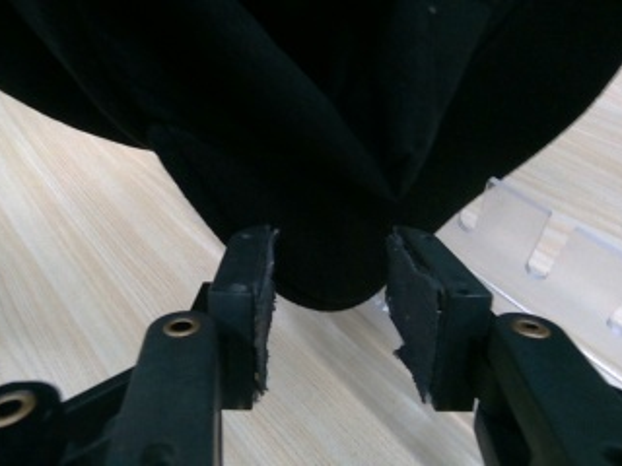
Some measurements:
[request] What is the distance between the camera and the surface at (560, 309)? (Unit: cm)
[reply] ~20.6cm
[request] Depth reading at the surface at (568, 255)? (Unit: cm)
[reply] ~18.6cm
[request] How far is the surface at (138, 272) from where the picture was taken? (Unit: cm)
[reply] ~24.8cm
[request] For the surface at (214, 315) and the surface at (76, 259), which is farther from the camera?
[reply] the surface at (76, 259)
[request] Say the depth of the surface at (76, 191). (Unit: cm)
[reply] ~29.0cm
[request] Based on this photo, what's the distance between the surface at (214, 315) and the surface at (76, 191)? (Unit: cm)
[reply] ~26.7cm
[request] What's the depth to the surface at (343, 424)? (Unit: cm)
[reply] ~19.6cm
